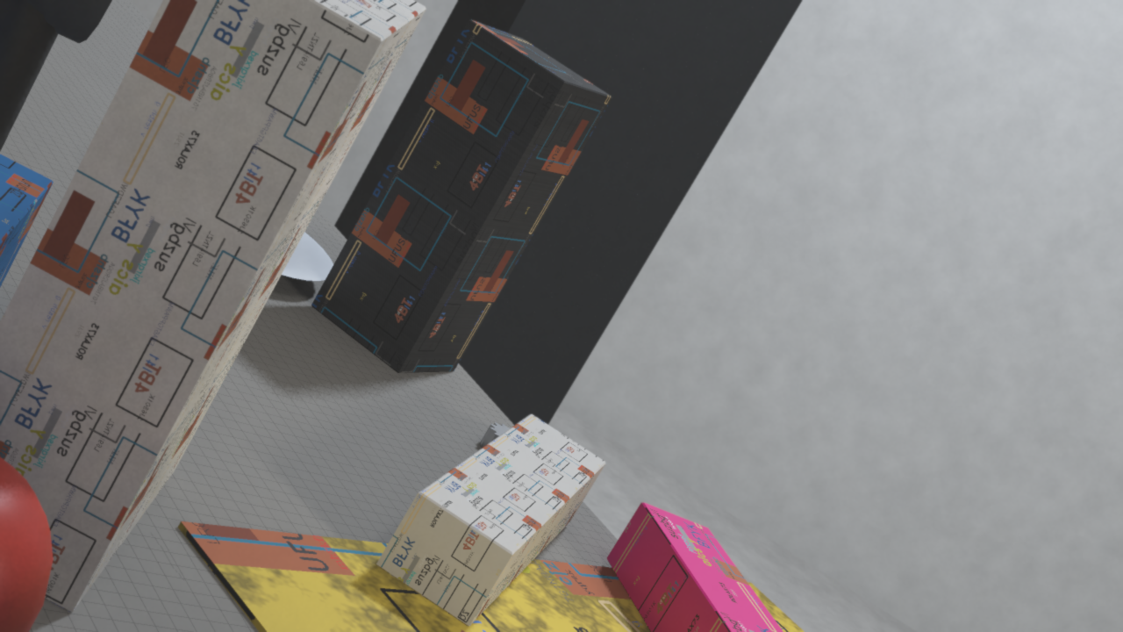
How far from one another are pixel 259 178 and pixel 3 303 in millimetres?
296

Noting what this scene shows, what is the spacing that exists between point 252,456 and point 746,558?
2.508 meters

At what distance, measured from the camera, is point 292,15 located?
539mm

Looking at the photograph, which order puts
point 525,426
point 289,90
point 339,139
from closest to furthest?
point 289,90
point 339,139
point 525,426

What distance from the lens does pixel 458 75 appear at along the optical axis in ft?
3.268

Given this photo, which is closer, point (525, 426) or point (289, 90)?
point (289, 90)

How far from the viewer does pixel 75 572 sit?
58.6cm

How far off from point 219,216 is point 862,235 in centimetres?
283.5

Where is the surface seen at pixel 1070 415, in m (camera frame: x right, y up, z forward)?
(0.963, -0.188, 3.266)

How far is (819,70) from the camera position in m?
3.279

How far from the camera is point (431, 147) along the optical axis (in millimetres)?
1003

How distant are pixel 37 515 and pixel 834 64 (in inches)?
114.26

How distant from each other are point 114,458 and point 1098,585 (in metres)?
3.002

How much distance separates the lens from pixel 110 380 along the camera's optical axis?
569 millimetres

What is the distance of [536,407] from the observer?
2.378 metres

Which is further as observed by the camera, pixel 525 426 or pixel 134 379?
pixel 525 426

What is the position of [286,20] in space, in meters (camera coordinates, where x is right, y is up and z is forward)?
(-0.086, 0.092, 0.539)

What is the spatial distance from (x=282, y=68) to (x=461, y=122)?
0.454 meters

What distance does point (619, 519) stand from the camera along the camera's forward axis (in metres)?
3.037

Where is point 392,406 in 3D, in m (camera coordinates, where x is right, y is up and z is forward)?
(-0.093, -0.050, 0.953)

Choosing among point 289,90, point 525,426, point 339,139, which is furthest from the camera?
point 525,426

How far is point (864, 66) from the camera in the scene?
3.260 meters
